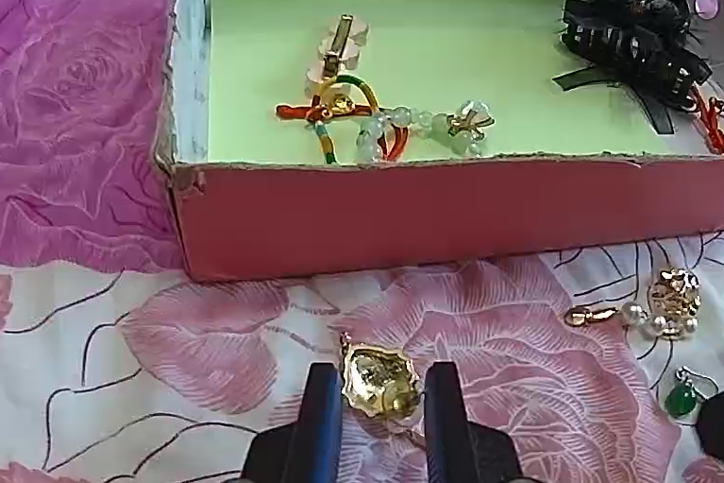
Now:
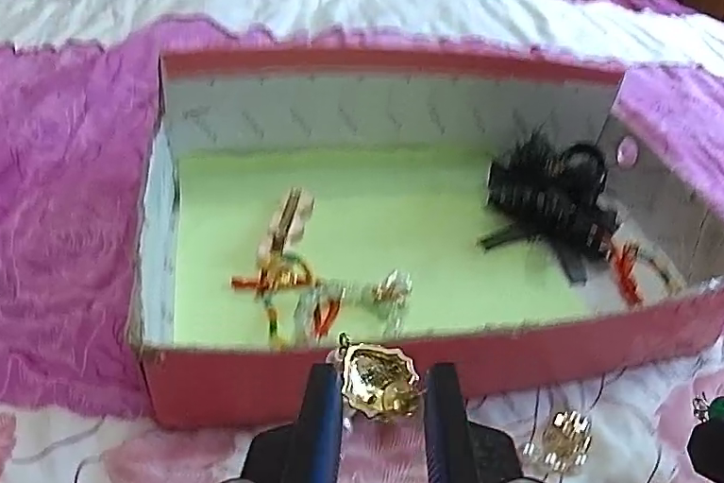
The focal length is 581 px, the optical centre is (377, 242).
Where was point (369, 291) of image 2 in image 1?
[442, 121]
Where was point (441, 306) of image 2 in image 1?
[524, 141]
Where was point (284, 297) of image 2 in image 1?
[341, 125]
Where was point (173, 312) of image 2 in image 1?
[206, 144]
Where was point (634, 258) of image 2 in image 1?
[720, 114]
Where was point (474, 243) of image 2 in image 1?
[550, 81]
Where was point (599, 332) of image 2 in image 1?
[705, 179]
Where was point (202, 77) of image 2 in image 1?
out of view
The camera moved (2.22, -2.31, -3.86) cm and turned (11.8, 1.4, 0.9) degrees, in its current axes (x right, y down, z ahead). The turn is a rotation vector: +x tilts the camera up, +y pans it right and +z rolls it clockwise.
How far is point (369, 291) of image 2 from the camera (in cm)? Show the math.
In image 1: (442, 121)
Lens distortion: small
With the camera's turn undone = (442, 121) rotated by (-11.8, -1.4, -0.9) degrees = (425, 242)
Shift in x = 425 - 369 = 56 px
Pixels from centre = 425 - 377 = 48 px
Depth = (focal length · move right - pixels from centre · move ahead) / shift = (581 · 2.22 - 48 · (-3.86)) / 56 = (1289.82 - (-185.28)) / 56 = 1475.1 / 56 = 26.3 cm
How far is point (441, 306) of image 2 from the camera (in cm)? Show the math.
In image 1: (524, 141)
Lens distortion: small
With the camera's turn undone = (524, 141) rotated by (-11.8, -1.4, -0.9) degrees = (506, 260)
Shift in x = 506 - 441 = 65 px
Pixels from centre = 506 - 377 = 129 px
Depth = (focal length · move right - pixels from centre · move ahead) / shift = (581 · 2.22 - 129 · (-3.86)) / 65 = (1289.82 - (-497.94)) / 65 = 1787.76 / 65 = 27.5 cm
